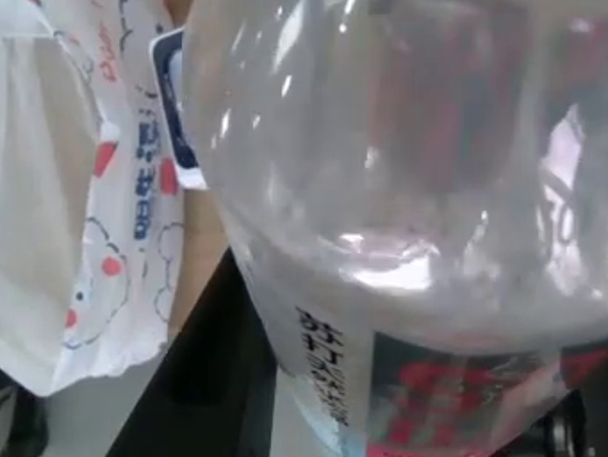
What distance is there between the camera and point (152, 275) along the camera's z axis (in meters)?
0.489

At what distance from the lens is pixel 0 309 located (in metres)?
0.514

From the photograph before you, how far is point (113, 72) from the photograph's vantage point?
0.446m

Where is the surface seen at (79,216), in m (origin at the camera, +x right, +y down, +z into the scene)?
(-0.203, -0.011, 0.558)

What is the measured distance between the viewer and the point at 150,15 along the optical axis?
1.599 ft

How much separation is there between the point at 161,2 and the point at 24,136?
0.591ft

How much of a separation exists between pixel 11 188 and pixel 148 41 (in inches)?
7.42

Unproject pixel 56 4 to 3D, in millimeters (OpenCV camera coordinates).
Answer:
(-173, -158, 437)

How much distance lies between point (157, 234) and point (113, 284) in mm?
53

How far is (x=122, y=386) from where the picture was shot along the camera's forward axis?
1752 millimetres

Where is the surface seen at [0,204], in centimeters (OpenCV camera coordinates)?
(-26.1, -2.1, 53.7)

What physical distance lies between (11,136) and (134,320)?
210 millimetres

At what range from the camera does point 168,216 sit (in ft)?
1.624

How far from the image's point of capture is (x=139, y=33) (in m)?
0.472

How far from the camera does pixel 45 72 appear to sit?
0.576m

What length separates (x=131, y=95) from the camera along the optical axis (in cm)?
45.3

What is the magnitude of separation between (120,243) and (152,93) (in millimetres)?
119
